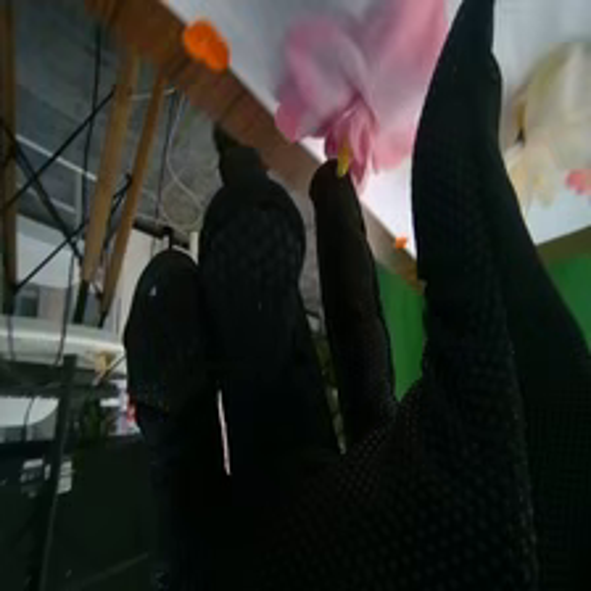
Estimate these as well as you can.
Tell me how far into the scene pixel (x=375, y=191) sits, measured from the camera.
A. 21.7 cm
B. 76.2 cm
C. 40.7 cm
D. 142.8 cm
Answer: A.
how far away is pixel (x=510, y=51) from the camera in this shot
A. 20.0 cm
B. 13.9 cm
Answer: B.
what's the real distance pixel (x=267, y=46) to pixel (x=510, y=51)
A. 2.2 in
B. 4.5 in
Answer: B.
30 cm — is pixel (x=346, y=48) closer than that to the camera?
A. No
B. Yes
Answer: B.
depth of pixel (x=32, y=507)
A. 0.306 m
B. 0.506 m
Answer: B.
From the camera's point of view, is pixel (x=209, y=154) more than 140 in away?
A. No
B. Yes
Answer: A.
